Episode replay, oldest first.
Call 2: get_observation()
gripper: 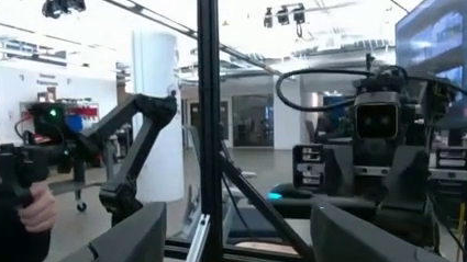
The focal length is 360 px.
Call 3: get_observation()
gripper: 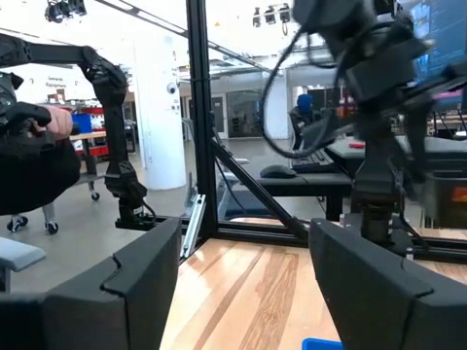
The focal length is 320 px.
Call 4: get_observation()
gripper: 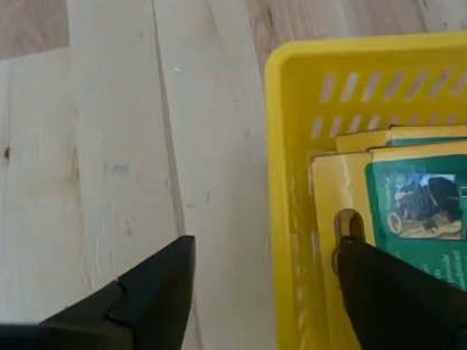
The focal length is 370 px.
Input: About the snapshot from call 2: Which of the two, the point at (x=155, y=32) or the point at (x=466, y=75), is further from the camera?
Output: the point at (x=155, y=32)
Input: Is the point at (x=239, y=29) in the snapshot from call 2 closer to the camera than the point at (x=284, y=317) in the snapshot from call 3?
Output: no
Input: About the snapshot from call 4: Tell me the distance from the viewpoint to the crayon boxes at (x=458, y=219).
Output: about 11 cm
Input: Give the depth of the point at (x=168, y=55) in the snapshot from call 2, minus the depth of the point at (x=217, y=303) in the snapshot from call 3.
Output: 354 cm
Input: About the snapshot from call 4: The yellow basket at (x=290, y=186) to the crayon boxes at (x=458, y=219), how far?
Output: about 6 cm
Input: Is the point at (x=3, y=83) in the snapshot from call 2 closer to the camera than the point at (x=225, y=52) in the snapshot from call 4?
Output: no
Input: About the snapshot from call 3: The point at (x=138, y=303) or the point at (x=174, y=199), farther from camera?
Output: the point at (x=174, y=199)
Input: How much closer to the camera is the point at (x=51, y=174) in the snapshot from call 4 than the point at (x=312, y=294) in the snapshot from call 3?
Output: 35 cm
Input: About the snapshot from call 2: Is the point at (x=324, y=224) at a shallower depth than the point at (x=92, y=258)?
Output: no
